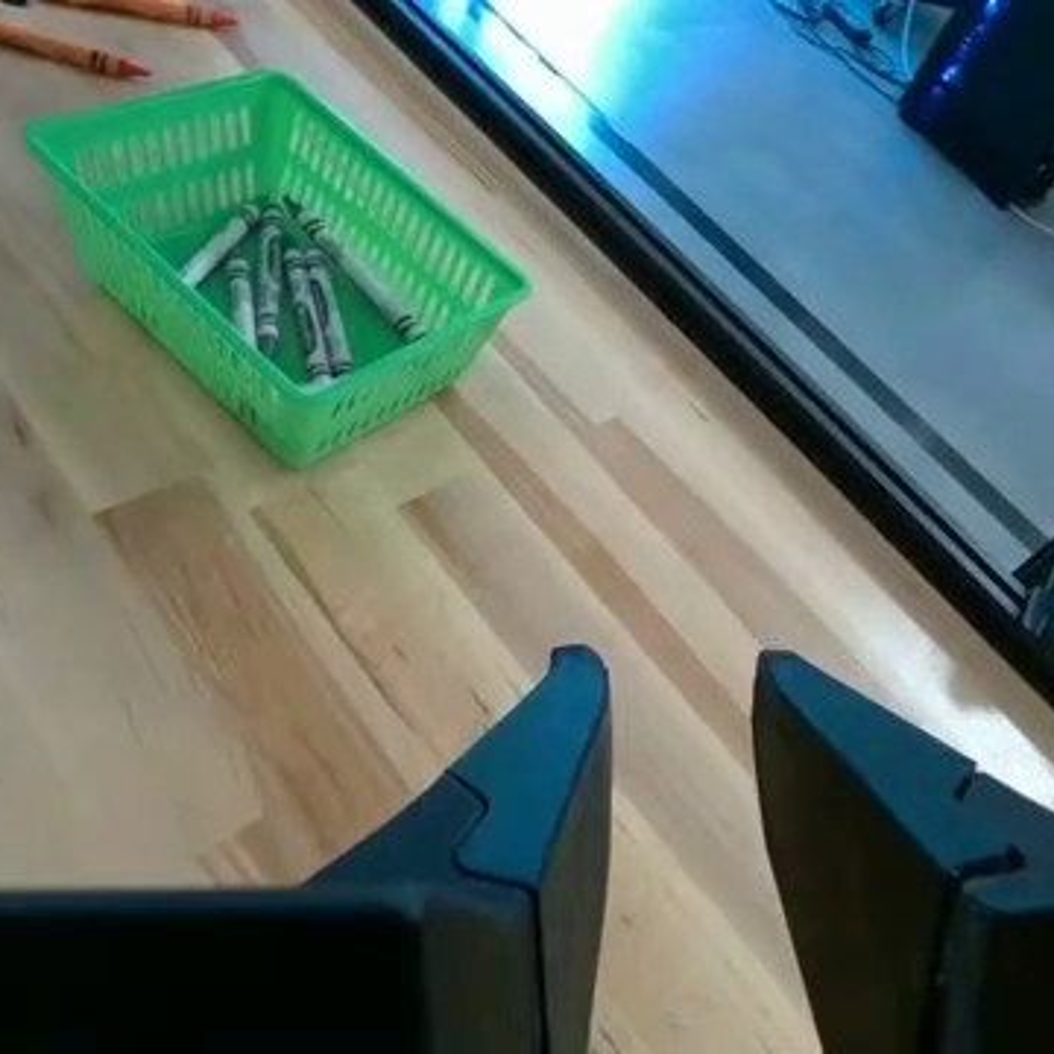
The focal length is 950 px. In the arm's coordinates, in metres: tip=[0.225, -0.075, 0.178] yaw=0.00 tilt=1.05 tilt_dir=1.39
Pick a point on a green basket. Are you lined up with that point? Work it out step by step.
Green basket: pixel (156, 162)
Where the gripper would land if it went straight down: (437, 1021)
Offset right in the image ≈ -0.148 m
Offset up in the image ≈ 0.285 m
Image right, in the arm's axes = (cos(yaw), sin(yaw)) = (cos(0.00), sin(0.00)) = (1.000, 0.000)
Image up, in the arm's axes = (-sin(yaw), cos(yaw)) = (0.000, 1.000)
Move = offset right · image right + offset up · image up = -0.148 · (1.000, 0.000) + 0.285 · (0.000, 1.000) = (-0.148, 0.285) m
Target = tip + move = (0.225, -0.075) + (-0.148, 0.285) = (0.077, 0.210) m
Length of the move = √((-0.148)² + 0.285²) = 0.321 m
Lined up (within 0.02 m)? 0.321 ≥ 0.02, so no
